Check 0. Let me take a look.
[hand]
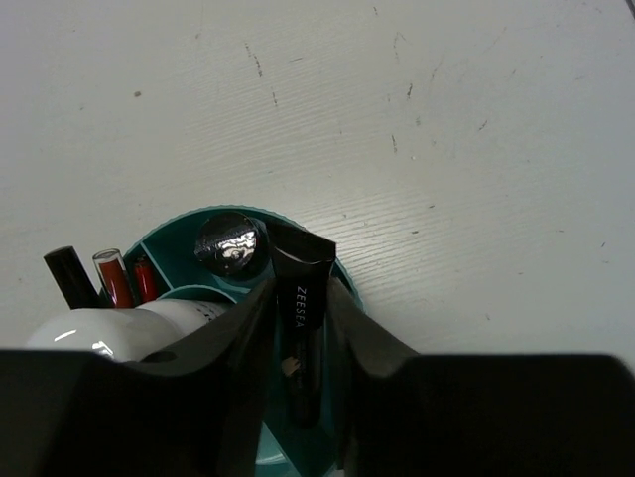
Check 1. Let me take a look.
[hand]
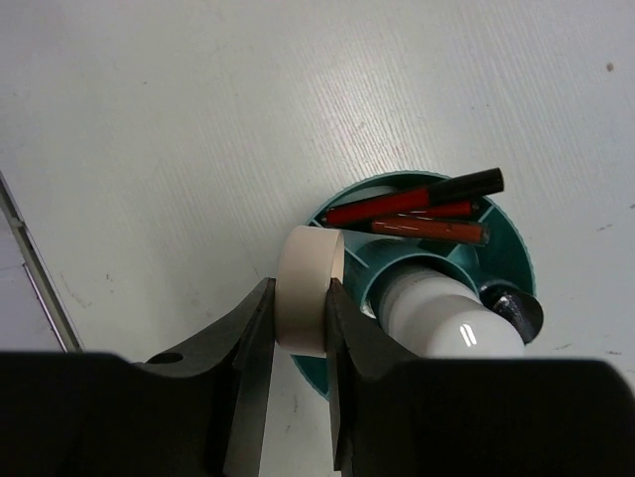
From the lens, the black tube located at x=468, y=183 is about 20.6 cm away.
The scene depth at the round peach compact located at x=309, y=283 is 13.0 cm.
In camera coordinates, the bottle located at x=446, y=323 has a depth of 13.3 cm.
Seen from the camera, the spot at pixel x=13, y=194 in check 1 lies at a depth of 30.4 cm.
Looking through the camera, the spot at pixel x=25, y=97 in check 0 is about 36.2 cm away.
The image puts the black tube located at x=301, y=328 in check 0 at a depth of 13.7 cm.
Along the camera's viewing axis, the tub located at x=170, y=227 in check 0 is 20.7 cm out.
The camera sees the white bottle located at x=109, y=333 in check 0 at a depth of 9.9 cm.
